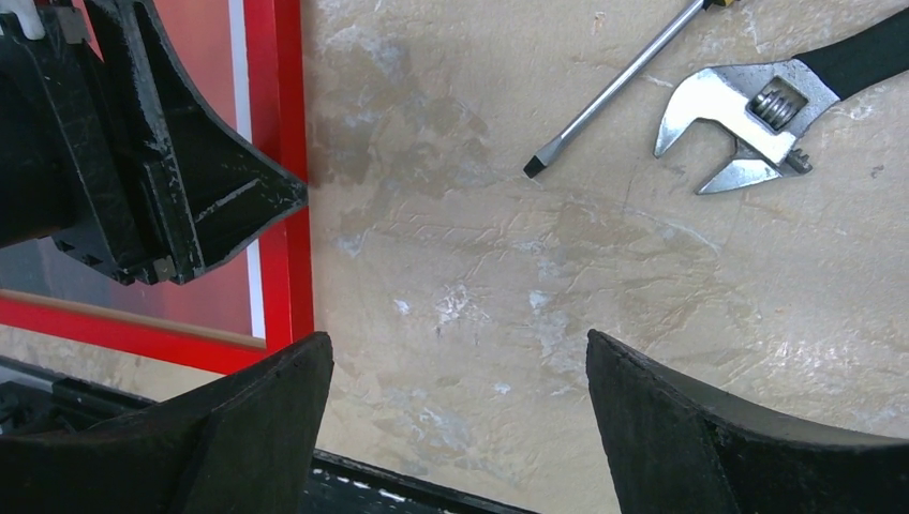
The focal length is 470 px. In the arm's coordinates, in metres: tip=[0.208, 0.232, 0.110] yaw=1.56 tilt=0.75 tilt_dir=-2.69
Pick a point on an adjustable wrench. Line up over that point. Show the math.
Adjustable wrench: pixel (740, 107)
Where the gripper would land: (529, 288)
Offset right in the picture ≈ 0.084 m
Offset up in the picture ≈ 0.081 m
Picture right, in the arm's axes = (cos(yaw), sin(yaw)) = (cos(1.56), sin(1.56)) = (0.011, 1.000)
Picture up, in the arm's axes = (-sin(yaw), cos(yaw)) = (-1.000, 0.011)
Move = offset right · picture right + offset up · picture up = 0.084 · (0.011, 1.000) + 0.081 · (-1.000, 0.011) = (-0.080, 0.085) m
Target = tip + move = (0.208, 0.232) + (-0.080, 0.085) = (0.128, 0.317) m
Distance to move = √((-0.080)² + 0.085²) = 0.117 m
Already lined up (within 0.02 m)? 0.117 ≥ 0.02, so no
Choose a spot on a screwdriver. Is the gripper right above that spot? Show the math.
Screwdriver: pixel (613, 86)
Where the gripper would land: (529, 288)
Offset right in the picture ≈ 0.036 m
Offset up in the picture ≈ 0.092 m
Picture right, in the arm's axes = (cos(yaw), sin(yaw)) = (cos(1.56), sin(1.56)) = (0.011, 1.000)
Picture up, in the arm's axes = (-sin(yaw), cos(yaw)) = (-1.000, 0.011)
Move = offset right · picture right + offset up · picture up = 0.036 · (0.011, 1.000) + 0.092 · (-1.000, 0.011) = (-0.092, 0.037) m
Target = tip + move = (0.208, 0.232) + (-0.092, 0.037) = (0.116, 0.269) m
Distance to move = √((-0.092)² + 0.037²) = 0.099 m
Lined up (within 0.02 m)? 0.099 ≥ 0.02, so no
